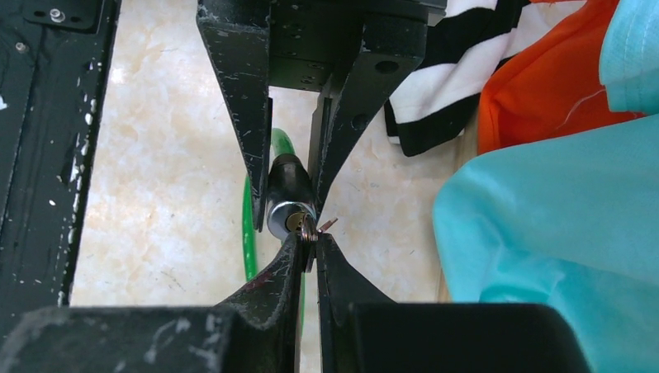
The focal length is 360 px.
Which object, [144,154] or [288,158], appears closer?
[288,158]

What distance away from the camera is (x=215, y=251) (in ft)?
1.250

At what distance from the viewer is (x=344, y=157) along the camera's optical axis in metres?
0.161

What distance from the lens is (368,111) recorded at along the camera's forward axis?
0.465ft

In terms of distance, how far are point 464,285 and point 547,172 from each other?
149mm

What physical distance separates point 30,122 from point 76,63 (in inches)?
3.09

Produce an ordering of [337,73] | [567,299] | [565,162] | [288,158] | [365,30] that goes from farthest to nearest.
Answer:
1. [567,299]
2. [565,162]
3. [288,158]
4. [337,73]
5. [365,30]

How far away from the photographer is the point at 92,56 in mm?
390

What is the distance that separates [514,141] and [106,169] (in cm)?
42.8

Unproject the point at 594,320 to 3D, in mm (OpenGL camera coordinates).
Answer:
(282, -143, -378)

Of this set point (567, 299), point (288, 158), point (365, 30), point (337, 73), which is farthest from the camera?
point (567, 299)

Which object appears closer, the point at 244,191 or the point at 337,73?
the point at 337,73

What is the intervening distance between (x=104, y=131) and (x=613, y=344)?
0.579 metres

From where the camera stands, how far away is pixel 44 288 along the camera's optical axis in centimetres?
34.1

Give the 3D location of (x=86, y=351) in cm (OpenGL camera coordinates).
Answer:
(-2.2, -1.5, -3.1)

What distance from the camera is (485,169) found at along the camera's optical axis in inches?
12.97

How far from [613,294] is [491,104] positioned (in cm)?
20.7

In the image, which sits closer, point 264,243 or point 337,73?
point 337,73

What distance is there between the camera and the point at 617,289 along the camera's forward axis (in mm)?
310

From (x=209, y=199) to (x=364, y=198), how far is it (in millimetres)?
177

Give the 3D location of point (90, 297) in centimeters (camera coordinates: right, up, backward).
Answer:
(-24.0, -11.2, -34.9)

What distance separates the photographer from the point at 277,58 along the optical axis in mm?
149

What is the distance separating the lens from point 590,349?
1.330 feet
